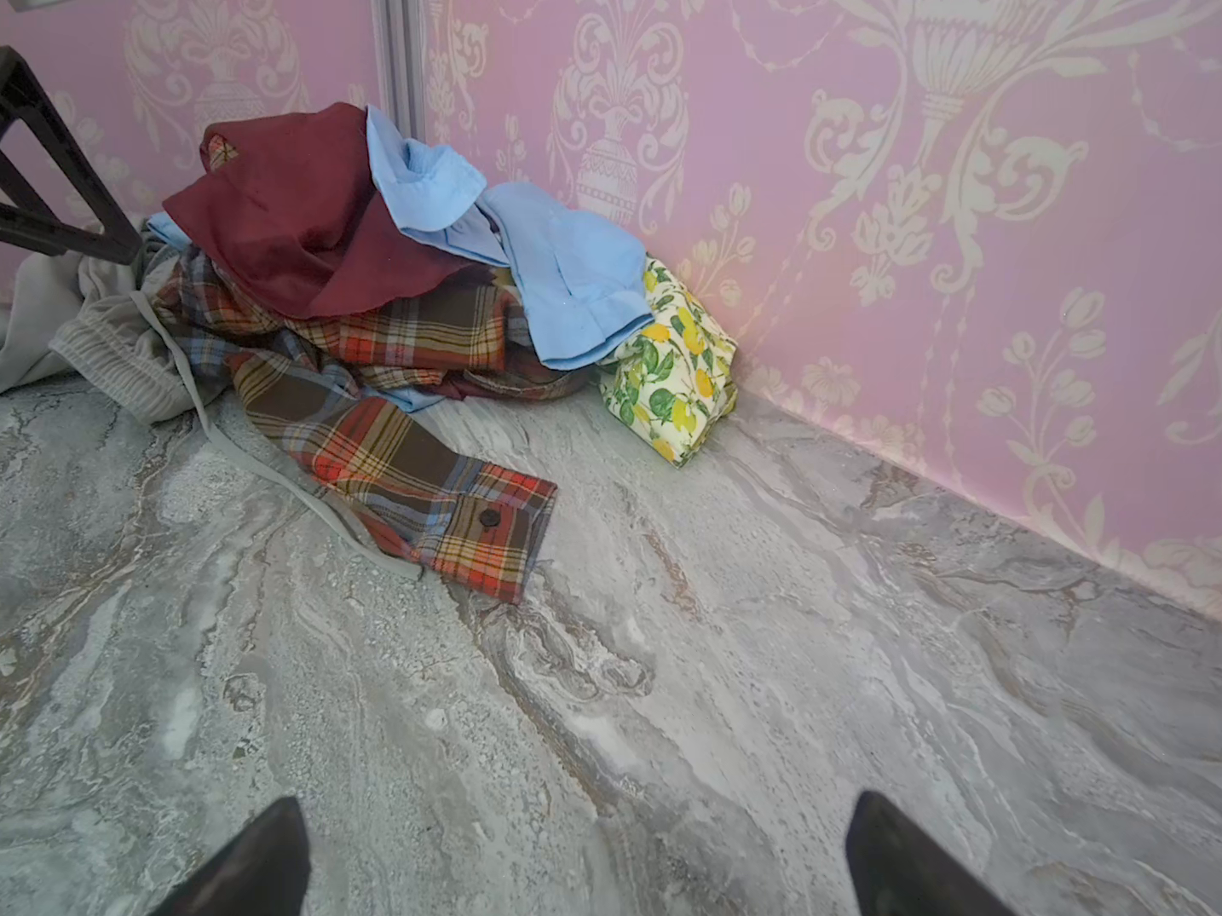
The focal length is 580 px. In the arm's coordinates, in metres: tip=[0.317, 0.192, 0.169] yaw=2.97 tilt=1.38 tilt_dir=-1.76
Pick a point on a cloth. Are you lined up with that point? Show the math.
Cloth: pixel (287, 215)
Spot straight below the gripper: below the picture
Offset right in the picture ≈ -0.194 m
Offset up in the picture ≈ 0.392 m
Picture right, in the arm's axes = (cos(yaw), sin(yaw)) = (cos(2.97), sin(2.97)) = (-0.985, 0.171)
Picture up, in the arm's axes = (-sin(yaw), cos(yaw)) = (-0.171, -0.985)
Move = offset right × picture right + offset up × picture up = -0.194 × (-0.985, 0.171) + 0.392 × (-0.171, -0.985) = (0.124, -0.419) m
New position = tip + move = (0.317, 0.192) + (0.124, -0.419) = (0.441, -0.227) m
Distance to move = √(0.124² + (-0.419)²) = 0.437 m
Lined up (within 0.02 m)? 0.437 ≥ 0.02, so no
